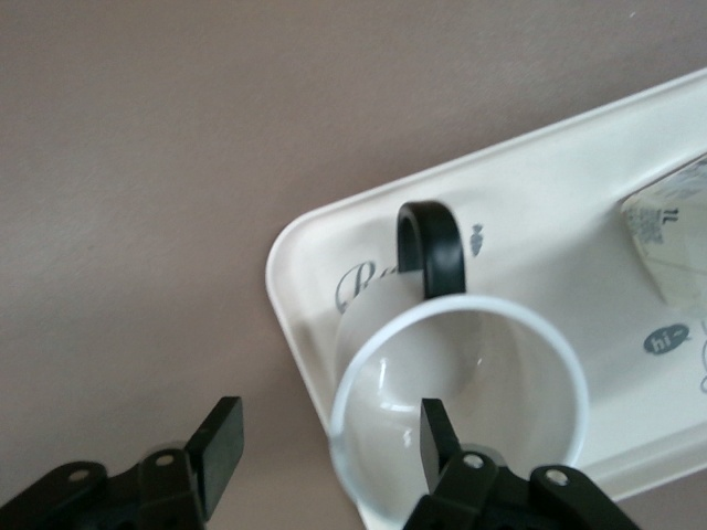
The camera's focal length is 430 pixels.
Pick the tray seen at column 534, row 199 as your reference: is the cup seen at column 415, row 339 to the left or to the right in the frame?
Answer: Left
Picture-wise, is the tray seen at column 534, row 199 up or down from the cup seen at column 415, row 339?
Answer: Up
With a forward move of 160mm, do the fingertips end up beyond where they'd be level with the cup seen at column 415, row 339?
Answer: Yep
Tell me whether the black handle seen at column 431, row 247 has to head closer to the camera or farther from the camera to reach the cup seen at column 415, row 339.
Answer: Farther
